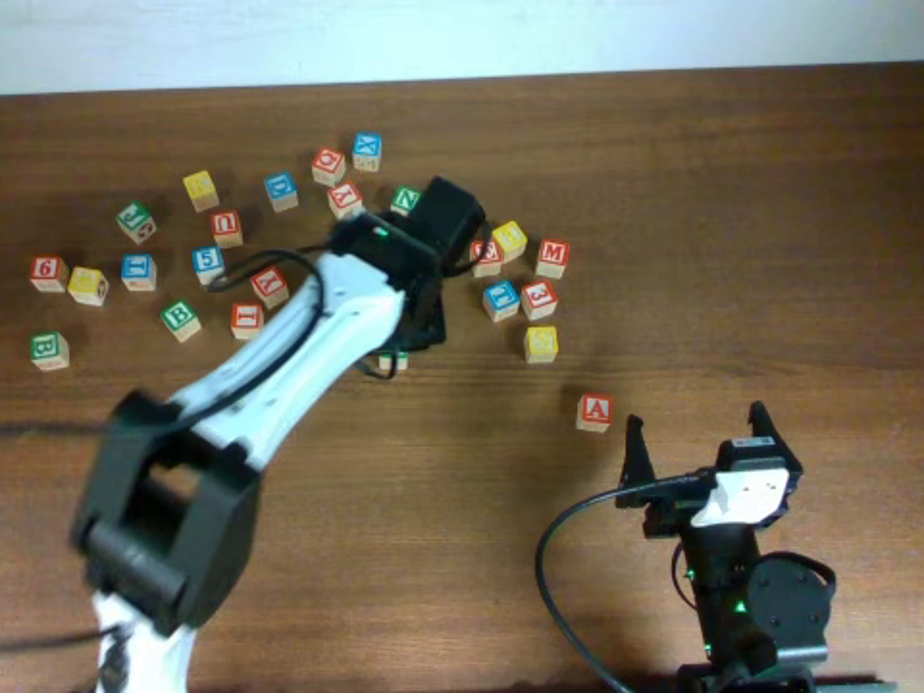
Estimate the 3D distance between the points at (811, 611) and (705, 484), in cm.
13.5
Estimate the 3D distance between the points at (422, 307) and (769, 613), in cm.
31.7
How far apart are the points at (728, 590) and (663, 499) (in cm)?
8.7
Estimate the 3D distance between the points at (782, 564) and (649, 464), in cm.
13.7
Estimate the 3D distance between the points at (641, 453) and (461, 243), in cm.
23.0
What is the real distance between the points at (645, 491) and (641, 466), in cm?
2.1
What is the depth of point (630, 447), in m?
0.767
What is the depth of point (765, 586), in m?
0.603
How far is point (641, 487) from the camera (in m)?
0.707
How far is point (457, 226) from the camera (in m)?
0.712
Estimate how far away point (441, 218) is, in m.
0.698
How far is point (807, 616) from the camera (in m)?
0.593
